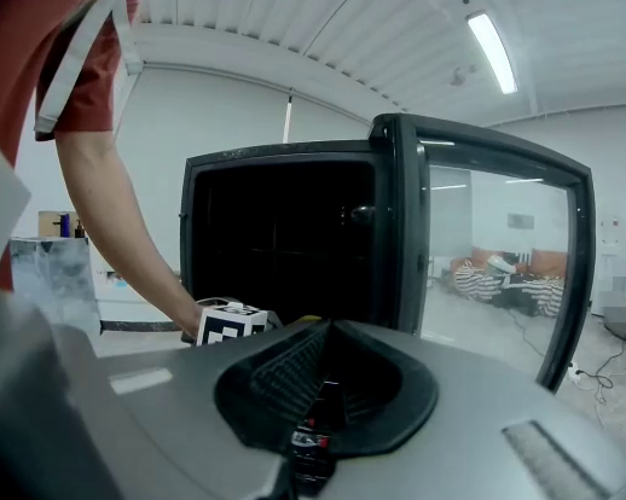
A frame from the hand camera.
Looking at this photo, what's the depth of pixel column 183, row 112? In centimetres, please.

128.9

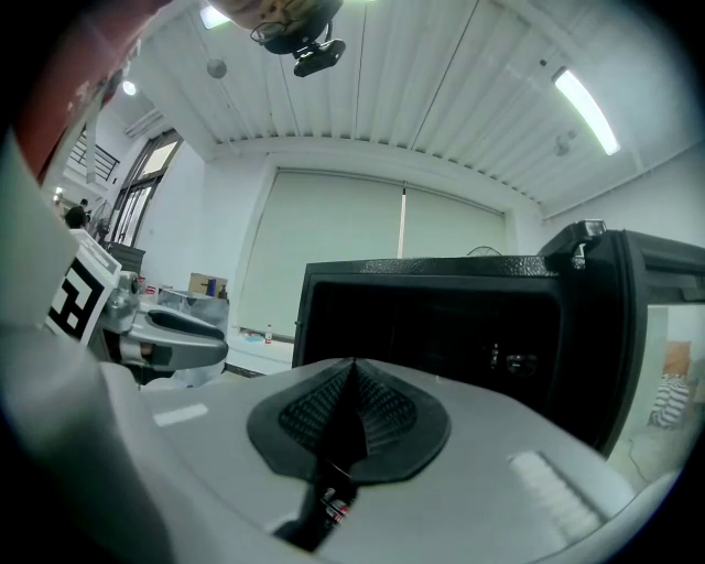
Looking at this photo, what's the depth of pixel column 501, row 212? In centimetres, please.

209.6

